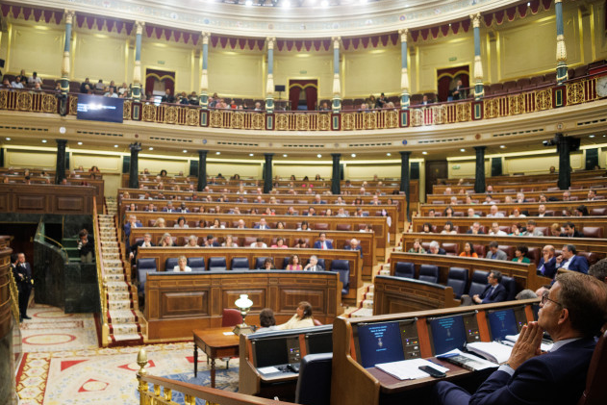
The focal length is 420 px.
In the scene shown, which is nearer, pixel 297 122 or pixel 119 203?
pixel 119 203

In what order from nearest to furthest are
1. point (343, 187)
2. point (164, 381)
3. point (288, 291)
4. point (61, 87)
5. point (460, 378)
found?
point (164, 381)
point (460, 378)
point (288, 291)
point (61, 87)
point (343, 187)

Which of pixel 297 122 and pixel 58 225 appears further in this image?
pixel 297 122

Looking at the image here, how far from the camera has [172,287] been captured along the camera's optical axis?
6.84 metres

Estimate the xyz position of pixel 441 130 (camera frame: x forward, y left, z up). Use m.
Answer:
(14.62, -4.43, 2.32)

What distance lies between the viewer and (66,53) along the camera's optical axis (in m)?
14.1

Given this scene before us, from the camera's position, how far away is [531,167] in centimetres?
1599

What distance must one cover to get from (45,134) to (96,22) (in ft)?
15.8

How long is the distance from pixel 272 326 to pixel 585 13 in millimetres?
16427

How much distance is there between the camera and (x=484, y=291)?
6.14m

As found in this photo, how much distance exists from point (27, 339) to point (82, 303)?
227cm

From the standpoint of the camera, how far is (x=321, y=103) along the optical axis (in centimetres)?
1867

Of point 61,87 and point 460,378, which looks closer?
point 460,378

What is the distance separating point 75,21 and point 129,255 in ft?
37.3

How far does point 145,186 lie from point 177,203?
368cm

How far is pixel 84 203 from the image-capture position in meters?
11.6

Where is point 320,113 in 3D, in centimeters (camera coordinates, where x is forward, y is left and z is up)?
(1589, -56, 319)

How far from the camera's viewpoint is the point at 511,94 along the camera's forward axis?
1371cm

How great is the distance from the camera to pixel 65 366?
5.37m

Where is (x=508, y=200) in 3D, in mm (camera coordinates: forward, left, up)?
(10628, -4807, 9)

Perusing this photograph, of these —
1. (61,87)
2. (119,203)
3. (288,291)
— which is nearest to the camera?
(288,291)

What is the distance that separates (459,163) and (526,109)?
158 inches

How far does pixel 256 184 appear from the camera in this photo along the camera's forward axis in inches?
683
